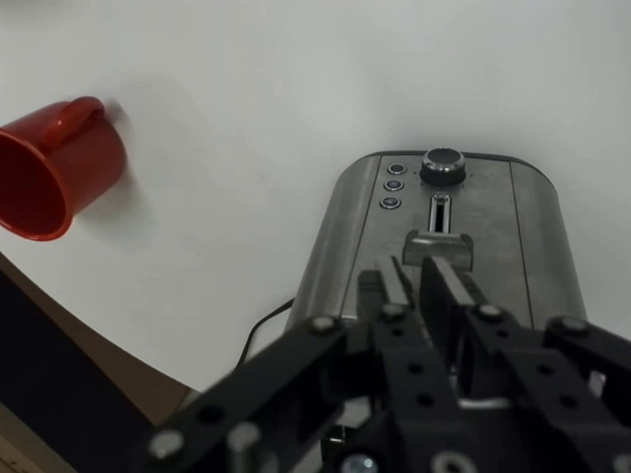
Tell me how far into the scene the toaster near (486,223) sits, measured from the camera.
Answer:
The estimated depth of the toaster near (486,223) from the camera is 25.9 cm.
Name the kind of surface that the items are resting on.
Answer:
A plain white surface
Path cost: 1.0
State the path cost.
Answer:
1.0
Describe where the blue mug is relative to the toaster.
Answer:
The mug is red, not blue, and it is to the left of the toaster.
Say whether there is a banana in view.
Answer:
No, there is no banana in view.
